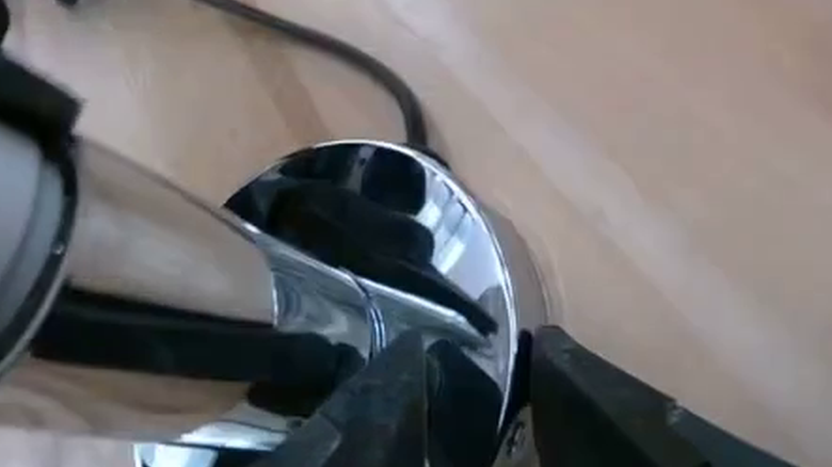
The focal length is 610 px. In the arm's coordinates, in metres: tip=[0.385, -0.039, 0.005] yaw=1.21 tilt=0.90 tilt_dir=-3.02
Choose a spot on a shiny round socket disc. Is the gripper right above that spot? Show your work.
Shiny round socket disc: pixel (360, 200)
Spot straight below the gripper: (478, 361)
Error right in the image ≈ -0.021 m
Error up in the image ≈ 0.034 m
Image right, in the arm's axes = (cos(yaw), sin(yaw)) = (cos(1.21), sin(1.21)) = (0.353, 0.936)
Image up, in the arm's axes = (-sin(yaw), cos(yaw)) = (-0.936, 0.353)
Move = error right · image right + error up · image up = -0.021 · (0.353, 0.936) + 0.034 · (-0.936, 0.353) = (-0.039, -0.008) m
Target = tip + move = (0.385, -0.039) + (-0.039, -0.008) = (0.346, -0.047) m
Distance to move = √((-0.039)² + (-0.008)²) = 0.040 m
Lined up (within 0.02 m)? 0.040 ≥ 0.02, so no
